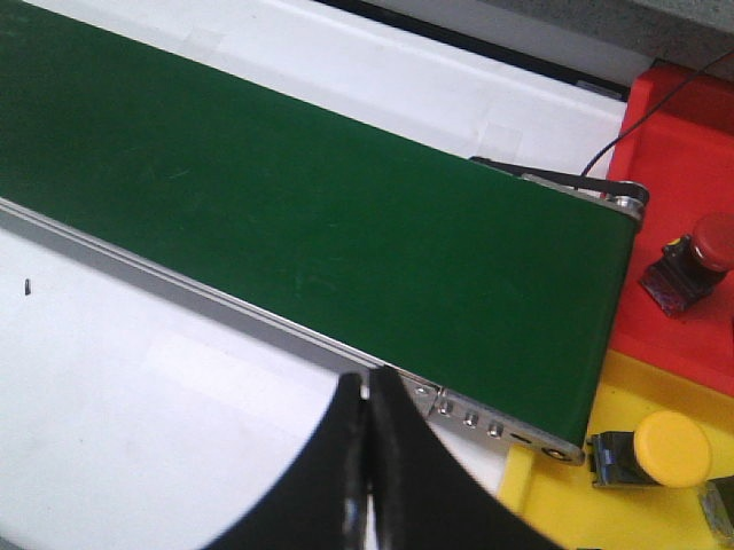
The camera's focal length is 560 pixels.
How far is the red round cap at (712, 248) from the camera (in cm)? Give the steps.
Real span ~ 3.4 cm
Opposite edges: (712, 213), (712, 269)
Span in pixels = 269 - 213 = 56 px
Distance = focal length * real span / span in pixels = 560 * 3.4 / 56 = 34.0 cm
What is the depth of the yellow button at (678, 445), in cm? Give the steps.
Real span ~ 3.6 cm
Opposite edges: (649, 474), (698, 426)
Span in pixels = sqrt((698 - 649)**2 + (474 - 426)**2) = 69 px
Distance = focal length * real span / span in pixels = 560 * 3.6 / 69 = 29.2 cm
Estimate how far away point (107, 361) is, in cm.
37.9
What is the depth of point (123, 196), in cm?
35.3
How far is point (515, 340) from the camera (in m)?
0.31
